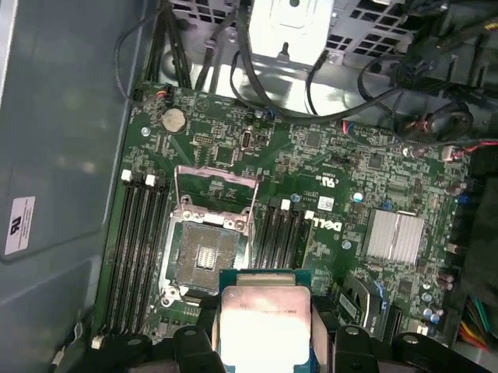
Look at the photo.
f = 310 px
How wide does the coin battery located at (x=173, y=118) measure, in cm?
Best guess: 2.2 cm.

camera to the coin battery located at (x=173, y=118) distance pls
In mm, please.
It's roughly 265 mm from the lens.

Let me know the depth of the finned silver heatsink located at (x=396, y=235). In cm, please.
26.7 cm, roughly.

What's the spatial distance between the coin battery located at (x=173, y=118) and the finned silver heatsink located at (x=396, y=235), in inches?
It comes to 8.6 in.

